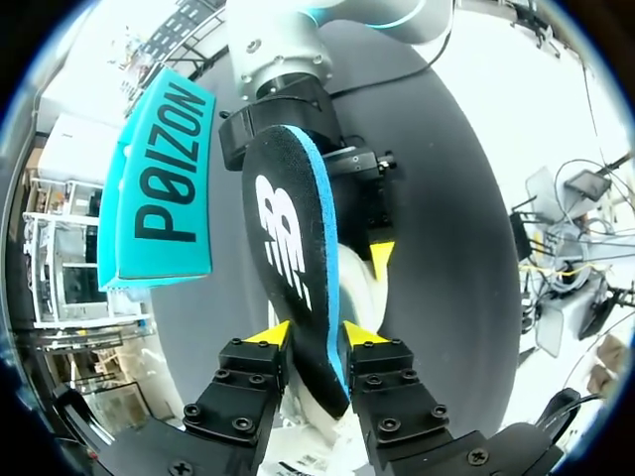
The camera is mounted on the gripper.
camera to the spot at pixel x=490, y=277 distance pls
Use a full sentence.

The depth at the spot at pixel x=490, y=277 is 158 mm.

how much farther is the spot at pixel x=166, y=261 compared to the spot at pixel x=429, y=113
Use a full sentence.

Relative to the camera, the spot at pixel x=166, y=261 is deeper than the spot at pixel x=429, y=113 by 38 mm.

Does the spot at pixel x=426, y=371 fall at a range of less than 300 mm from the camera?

yep

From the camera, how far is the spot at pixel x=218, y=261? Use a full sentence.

From the viewpoint of this photo, the spot at pixel x=218, y=261 is 293 mm away.

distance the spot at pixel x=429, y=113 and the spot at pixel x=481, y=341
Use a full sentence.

The distance of the spot at pixel x=429, y=113 from the spot at pixel x=481, y=341 is about 265 mm.

